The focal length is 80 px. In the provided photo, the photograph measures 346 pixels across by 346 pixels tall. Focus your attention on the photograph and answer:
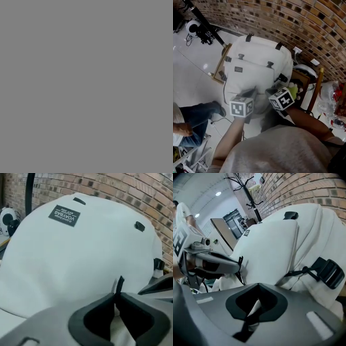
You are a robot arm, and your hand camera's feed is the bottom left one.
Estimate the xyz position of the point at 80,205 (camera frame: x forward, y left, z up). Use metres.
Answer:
(0.141, 0.018, 0.103)

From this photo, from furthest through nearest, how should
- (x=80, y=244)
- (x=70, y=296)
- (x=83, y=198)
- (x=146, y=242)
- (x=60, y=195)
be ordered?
(x=60, y=195), (x=83, y=198), (x=146, y=242), (x=80, y=244), (x=70, y=296)

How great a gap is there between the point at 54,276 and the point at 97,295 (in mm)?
62

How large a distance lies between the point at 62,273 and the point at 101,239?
75 millimetres

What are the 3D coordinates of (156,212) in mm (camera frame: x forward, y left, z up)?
(347, -452, 336)

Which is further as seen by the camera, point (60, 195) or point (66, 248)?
point (60, 195)

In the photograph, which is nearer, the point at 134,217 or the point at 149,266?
the point at 149,266

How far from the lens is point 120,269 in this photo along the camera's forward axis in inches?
4.56

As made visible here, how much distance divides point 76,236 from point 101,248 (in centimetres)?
4.0

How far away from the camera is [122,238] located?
0.134 meters

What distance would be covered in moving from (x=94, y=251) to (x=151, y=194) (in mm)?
595

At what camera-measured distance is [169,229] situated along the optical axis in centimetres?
34.7

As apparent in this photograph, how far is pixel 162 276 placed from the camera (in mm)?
116

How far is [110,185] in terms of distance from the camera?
415 millimetres

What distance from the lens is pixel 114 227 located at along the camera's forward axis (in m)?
0.141

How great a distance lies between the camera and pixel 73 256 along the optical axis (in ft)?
0.362

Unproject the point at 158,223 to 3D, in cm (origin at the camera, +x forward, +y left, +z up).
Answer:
(37.5, -49.5, 27.2)

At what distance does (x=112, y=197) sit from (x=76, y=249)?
57.9cm

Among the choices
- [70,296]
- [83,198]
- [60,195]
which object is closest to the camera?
[70,296]

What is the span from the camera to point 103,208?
16.3cm

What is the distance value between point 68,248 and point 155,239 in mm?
256

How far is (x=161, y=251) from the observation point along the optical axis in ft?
0.577
